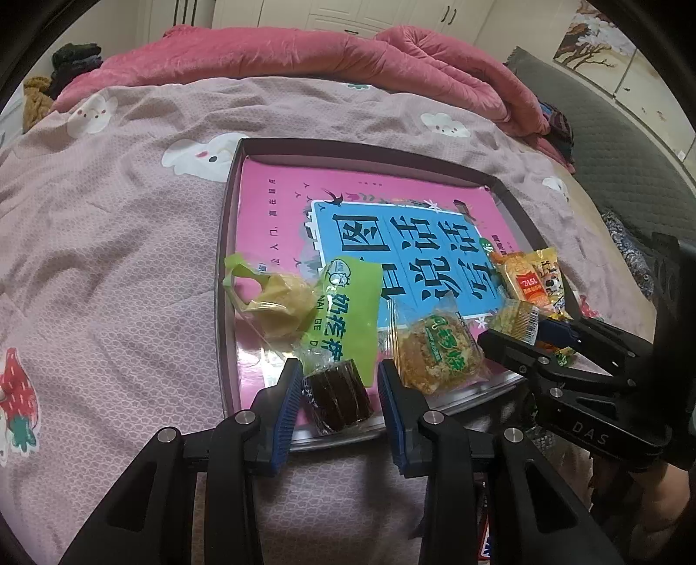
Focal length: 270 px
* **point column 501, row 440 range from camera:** 6.2 cm.
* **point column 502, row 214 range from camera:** 27.1 cm.
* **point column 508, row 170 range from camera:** 33.3 cm.
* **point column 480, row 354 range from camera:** 14.3 cm.
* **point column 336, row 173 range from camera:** 23.0 cm.
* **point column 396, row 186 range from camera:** 24.4 cm.
